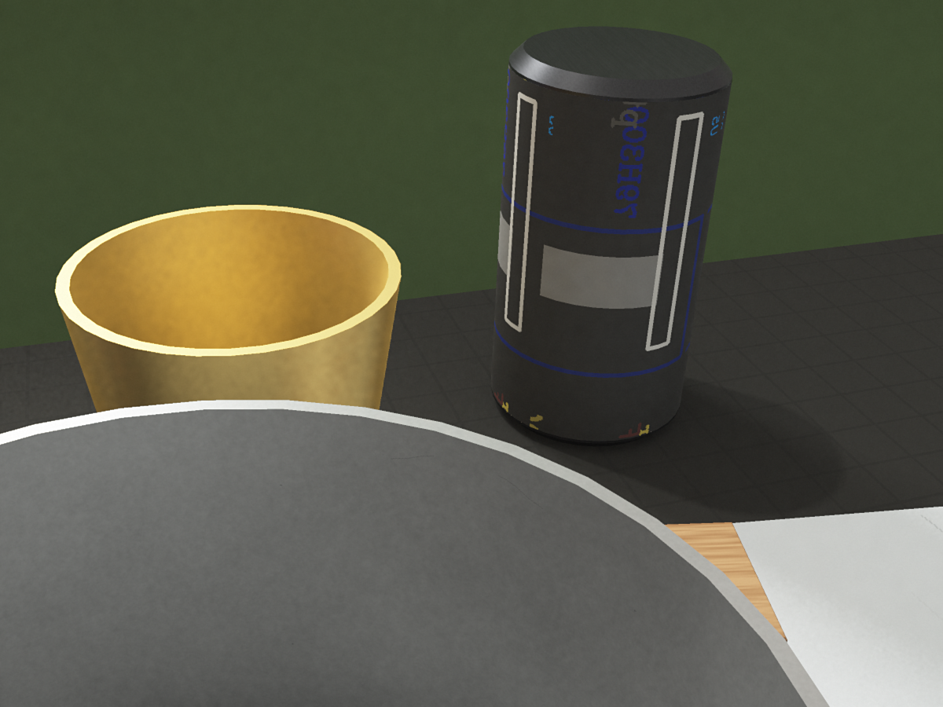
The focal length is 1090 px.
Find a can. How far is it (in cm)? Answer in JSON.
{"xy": [603, 228], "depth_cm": 31.6}
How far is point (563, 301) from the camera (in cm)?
33.1
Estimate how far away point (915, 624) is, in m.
0.293
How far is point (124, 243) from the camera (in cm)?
28.4
